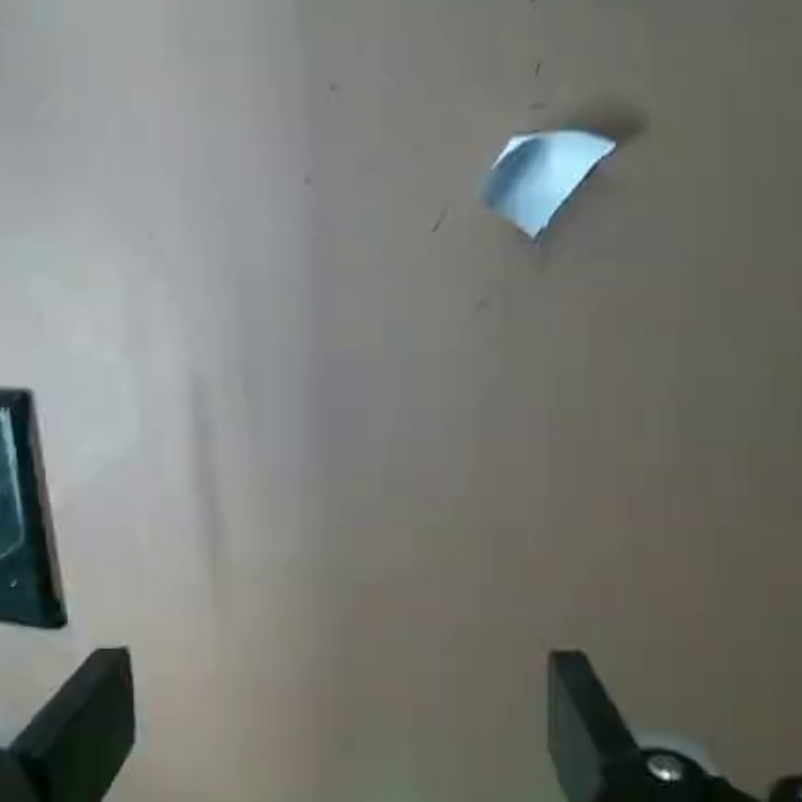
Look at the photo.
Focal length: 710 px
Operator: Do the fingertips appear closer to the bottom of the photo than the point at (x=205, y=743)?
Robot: no
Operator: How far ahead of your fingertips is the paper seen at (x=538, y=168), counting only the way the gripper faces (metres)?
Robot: 0.28 metres
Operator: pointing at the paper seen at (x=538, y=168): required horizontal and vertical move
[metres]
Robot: right 0.10 metres; up 0.16 metres
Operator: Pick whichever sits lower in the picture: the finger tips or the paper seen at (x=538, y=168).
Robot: the finger tips
